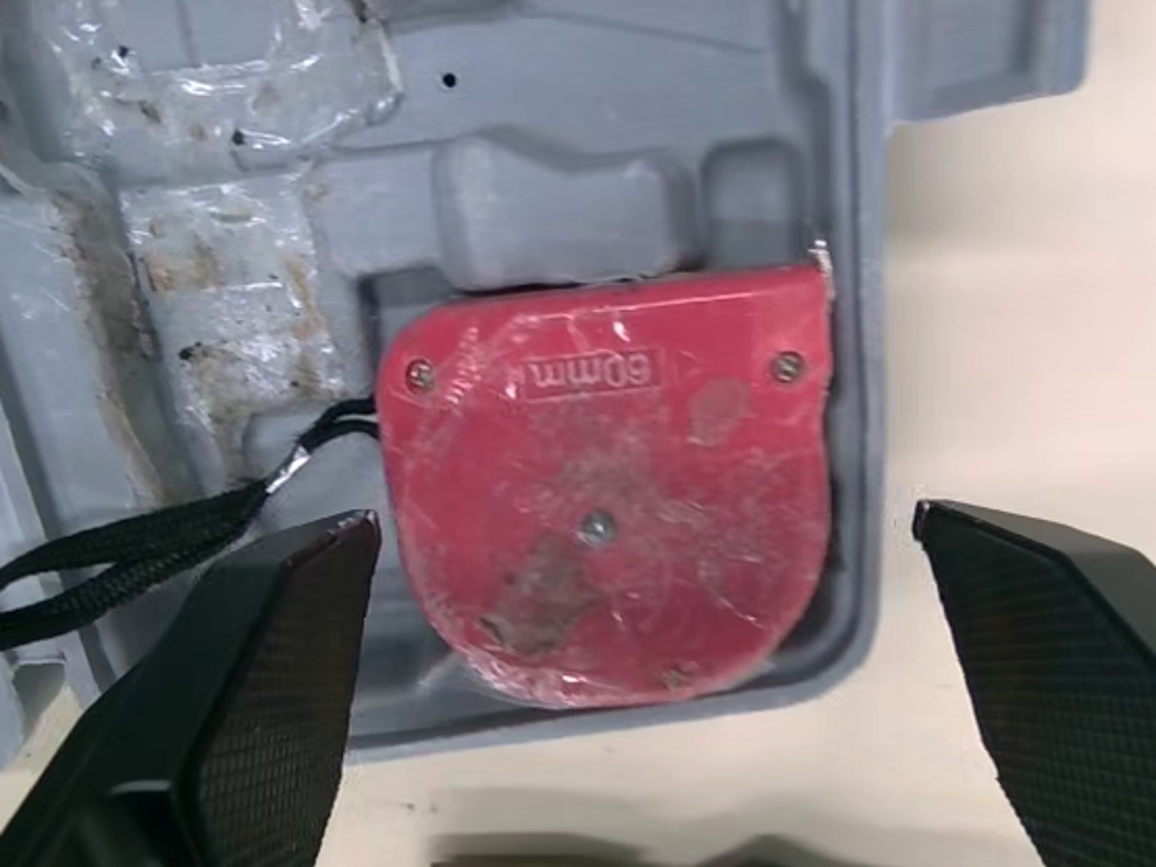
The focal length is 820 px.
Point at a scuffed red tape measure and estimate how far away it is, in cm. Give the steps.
Position in the image: (608, 452)
Endpoints: (397, 518), (825, 474)
Size in pixels = √((825 - 397)² + (518 - 474)²) = 430 px
Actual size ≈ 5.7 cm
Depth = focal length · actual size / size in pixels = 820 · 5.7 / 430 = 10.9 cm
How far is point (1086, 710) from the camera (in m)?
0.070
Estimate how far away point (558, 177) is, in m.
0.106
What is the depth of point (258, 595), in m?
0.072
